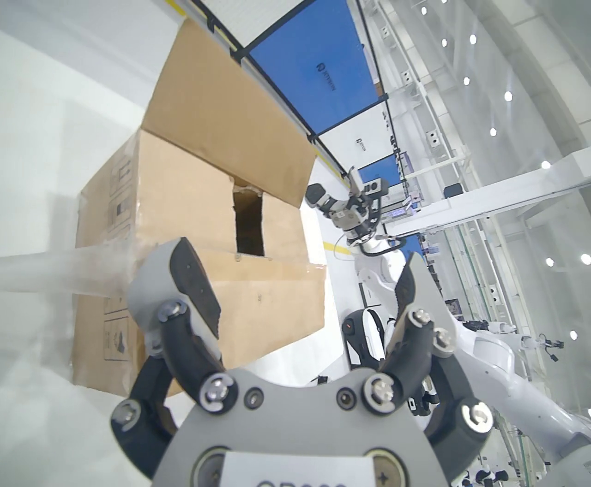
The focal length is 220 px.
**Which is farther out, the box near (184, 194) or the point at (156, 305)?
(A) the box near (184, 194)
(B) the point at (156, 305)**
(A)

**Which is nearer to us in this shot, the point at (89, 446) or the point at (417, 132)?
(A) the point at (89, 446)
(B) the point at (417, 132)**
(A)

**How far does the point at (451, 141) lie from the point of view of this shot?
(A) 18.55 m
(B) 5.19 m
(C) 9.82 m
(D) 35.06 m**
(B)

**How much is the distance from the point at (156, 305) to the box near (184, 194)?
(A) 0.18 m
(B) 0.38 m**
(A)

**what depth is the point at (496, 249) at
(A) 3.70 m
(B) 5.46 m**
(B)

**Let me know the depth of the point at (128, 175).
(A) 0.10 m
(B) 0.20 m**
(B)

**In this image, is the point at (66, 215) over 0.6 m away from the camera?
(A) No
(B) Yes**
(A)

